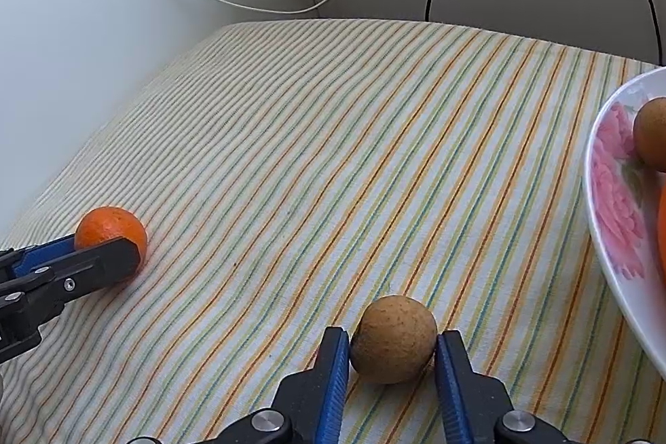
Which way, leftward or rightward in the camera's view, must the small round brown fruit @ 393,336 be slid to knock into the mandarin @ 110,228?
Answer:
leftward
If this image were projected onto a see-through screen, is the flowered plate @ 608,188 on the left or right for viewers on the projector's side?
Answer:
right
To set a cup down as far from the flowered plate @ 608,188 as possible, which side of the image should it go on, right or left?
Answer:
left
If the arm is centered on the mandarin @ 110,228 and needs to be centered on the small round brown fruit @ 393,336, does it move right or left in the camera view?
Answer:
right
